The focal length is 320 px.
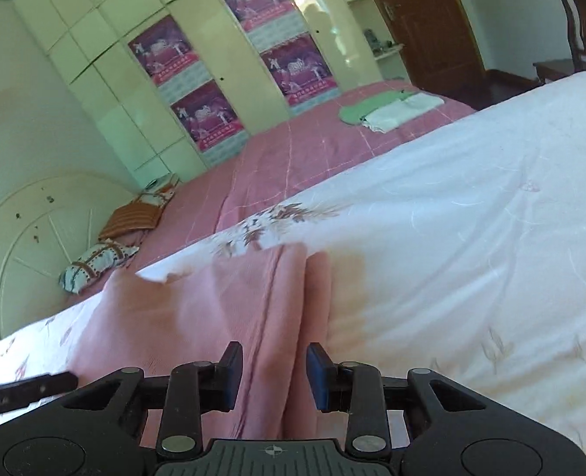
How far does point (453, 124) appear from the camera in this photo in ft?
1.08

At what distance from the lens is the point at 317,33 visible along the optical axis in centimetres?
191.4

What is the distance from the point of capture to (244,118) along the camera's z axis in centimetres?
221.8

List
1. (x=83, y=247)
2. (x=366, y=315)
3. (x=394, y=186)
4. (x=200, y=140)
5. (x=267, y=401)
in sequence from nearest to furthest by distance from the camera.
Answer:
(x=267, y=401) < (x=366, y=315) < (x=394, y=186) < (x=83, y=247) < (x=200, y=140)

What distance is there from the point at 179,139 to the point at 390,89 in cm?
156.3

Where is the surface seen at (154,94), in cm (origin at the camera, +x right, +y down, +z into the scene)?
(-98.5, -107.2, 204.6)

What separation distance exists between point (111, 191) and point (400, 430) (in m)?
2.32

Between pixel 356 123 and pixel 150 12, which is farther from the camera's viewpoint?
pixel 150 12

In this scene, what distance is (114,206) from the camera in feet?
6.39

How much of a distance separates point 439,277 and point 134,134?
2.52m

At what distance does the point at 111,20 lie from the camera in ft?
5.46

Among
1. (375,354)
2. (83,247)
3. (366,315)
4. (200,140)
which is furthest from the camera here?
(200,140)

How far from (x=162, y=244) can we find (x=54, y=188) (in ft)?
2.89

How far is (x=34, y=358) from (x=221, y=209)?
37.52 inches

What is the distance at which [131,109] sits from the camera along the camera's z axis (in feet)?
6.82

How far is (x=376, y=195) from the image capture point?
0.29m

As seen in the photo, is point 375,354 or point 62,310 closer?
point 375,354

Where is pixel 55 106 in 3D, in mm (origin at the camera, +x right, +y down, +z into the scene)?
(-1653, -999, 1710)

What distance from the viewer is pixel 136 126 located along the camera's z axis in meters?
2.15

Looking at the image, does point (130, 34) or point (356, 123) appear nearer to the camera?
point (356, 123)

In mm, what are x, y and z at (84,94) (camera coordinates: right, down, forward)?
(-1560, -1151, 1935)

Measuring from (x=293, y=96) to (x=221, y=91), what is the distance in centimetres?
50.8

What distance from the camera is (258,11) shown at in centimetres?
180.2
